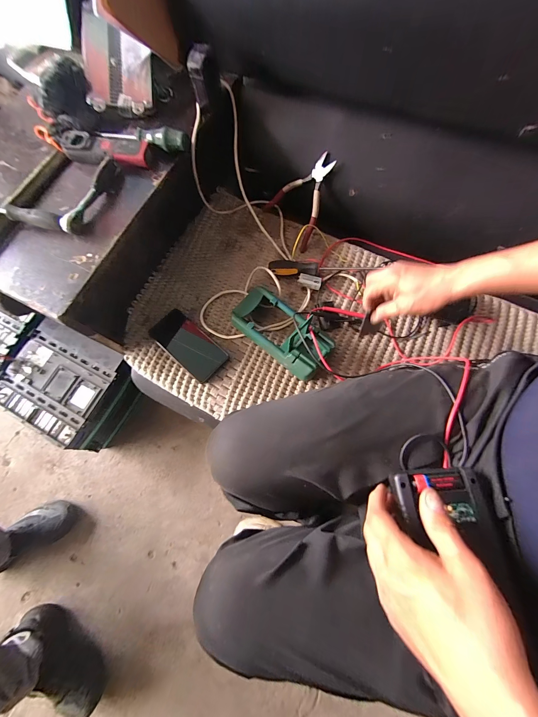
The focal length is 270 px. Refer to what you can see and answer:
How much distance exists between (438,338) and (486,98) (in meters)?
0.376

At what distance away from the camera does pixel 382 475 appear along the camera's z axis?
0.334 m

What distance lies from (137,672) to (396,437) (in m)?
0.926

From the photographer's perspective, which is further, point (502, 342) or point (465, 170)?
point (502, 342)

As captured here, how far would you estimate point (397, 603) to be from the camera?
22.9cm

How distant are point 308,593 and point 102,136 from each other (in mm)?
772

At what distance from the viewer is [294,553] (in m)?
0.325

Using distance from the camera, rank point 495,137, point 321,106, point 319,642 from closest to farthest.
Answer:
point 319,642 → point 495,137 → point 321,106

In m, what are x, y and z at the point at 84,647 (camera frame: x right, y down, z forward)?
(-0.479, 0.749, 0.701)

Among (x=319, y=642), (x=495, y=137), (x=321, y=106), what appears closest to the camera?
(x=319, y=642)

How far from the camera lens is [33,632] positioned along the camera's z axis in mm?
645

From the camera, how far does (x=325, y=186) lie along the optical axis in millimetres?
554

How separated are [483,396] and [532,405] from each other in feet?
0.163

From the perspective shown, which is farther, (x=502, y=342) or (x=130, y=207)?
(x=502, y=342)

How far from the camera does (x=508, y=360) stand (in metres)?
0.349

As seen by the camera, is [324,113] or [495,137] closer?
[495,137]

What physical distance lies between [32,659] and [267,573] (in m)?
0.745

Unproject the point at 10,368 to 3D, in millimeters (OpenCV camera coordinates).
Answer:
(-737, 29, 770)

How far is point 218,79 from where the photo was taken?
1.646ft

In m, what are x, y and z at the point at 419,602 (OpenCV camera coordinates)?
(0.119, 0.193, 0.214)

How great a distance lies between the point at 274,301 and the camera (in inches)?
20.86

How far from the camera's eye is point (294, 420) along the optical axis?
13.73 inches

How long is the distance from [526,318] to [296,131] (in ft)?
1.961
